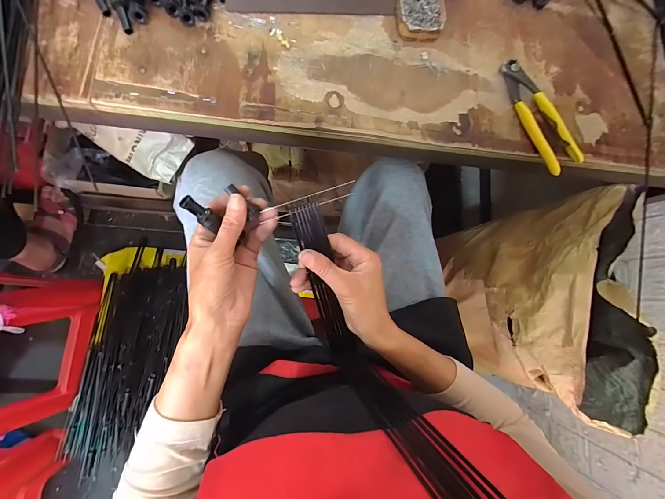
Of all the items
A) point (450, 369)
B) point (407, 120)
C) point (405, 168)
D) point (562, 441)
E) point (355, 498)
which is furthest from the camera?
point (562, 441)

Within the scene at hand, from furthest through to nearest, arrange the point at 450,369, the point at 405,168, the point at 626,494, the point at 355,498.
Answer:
the point at 626,494 → the point at 405,168 → the point at 450,369 → the point at 355,498

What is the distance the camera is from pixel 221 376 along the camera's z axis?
0.293 meters

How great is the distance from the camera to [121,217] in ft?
3.235

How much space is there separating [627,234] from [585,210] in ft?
0.294

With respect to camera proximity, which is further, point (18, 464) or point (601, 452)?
point (18, 464)

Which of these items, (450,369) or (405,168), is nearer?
(450,369)

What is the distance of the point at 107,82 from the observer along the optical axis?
1.083 ft

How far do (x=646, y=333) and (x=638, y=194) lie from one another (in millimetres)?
223

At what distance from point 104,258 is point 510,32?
1151 mm

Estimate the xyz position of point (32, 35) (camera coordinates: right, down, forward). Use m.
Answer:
(-0.331, -0.236, 0.318)

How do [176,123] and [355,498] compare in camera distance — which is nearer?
[355,498]

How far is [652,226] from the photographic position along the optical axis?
0.521 m

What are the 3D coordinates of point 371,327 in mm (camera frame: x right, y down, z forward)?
(42, 82, 304)

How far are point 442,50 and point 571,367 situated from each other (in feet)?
1.652

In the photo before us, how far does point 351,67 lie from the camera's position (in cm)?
37.5

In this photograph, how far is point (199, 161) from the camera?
38.1cm

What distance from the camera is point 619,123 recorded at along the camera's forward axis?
1.300 feet

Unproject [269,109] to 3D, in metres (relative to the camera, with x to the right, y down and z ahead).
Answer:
(-0.077, -0.171, 0.353)

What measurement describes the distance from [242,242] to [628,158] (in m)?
0.520

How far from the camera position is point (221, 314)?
265mm

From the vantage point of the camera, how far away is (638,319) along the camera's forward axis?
0.467 meters

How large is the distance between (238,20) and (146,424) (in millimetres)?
471
